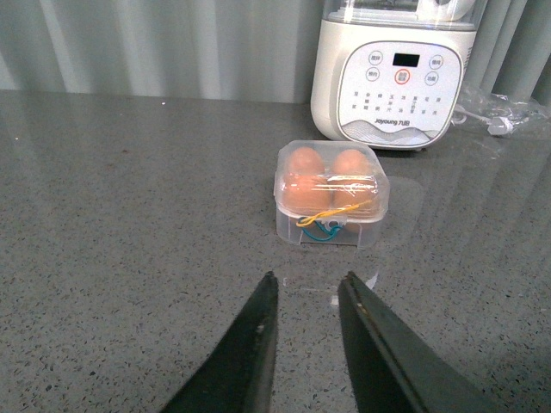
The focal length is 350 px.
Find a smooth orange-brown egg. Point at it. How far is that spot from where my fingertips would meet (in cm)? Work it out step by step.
Where the fingertips would meet: at (305, 284), depth: about 10.2 cm
Smooth orange-brown egg: at (305, 161), depth: about 32.9 cm
Forward = object depth - fingertip depth = 32.9 - 10.2 = 22.7 cm
Right of the fingertips: about 2.0 cm
Down from the fingertips: about -7.0 cm
Total distance = sqrt(forward^2 + right^2 + down^2) = sqrt(22.7^2 + 2.0^2 + (-7.0)^2) = 23.8 cm
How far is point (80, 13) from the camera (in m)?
0.641
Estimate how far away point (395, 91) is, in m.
0.432
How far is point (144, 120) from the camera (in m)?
0.587
